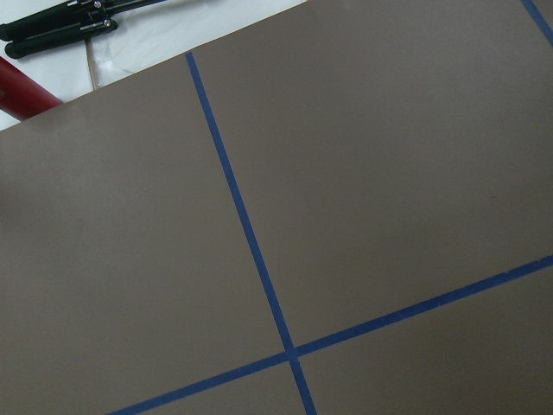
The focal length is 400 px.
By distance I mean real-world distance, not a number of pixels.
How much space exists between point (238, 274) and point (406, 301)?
0.182 metres

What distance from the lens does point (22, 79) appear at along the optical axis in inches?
21.18

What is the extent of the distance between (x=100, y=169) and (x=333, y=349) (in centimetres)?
35.5

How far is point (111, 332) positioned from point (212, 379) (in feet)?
0.427

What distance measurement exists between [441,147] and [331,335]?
9.39 inches

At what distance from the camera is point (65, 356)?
18.11 inches

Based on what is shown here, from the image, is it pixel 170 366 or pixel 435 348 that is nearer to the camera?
pixel 435 348

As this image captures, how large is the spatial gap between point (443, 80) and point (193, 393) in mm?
447

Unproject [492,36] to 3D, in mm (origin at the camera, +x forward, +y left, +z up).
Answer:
(468, -253, 203)

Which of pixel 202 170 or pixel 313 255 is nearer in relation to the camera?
pixel 313 255

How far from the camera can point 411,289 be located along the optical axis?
418 mm

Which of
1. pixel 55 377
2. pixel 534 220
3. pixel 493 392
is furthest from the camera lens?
pixel 55 377

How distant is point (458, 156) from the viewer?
0.442 metres

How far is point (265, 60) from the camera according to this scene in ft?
1.669

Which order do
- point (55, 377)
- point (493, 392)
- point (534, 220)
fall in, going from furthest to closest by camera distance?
point (55, 377) > point (534, 220) > point (493, 392)

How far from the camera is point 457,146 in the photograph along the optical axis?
44.4 centimetres

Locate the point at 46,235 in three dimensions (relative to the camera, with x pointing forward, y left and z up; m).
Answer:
(0.499, 0.287, -0.032)

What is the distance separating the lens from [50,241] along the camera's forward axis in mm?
496

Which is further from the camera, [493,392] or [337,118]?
[337,118]

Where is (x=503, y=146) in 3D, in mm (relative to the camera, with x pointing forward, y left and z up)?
(437, -246, 69)

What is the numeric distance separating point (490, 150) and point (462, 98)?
0.067m

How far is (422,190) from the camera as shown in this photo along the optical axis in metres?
0.440

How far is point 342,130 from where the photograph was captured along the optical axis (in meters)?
0.470
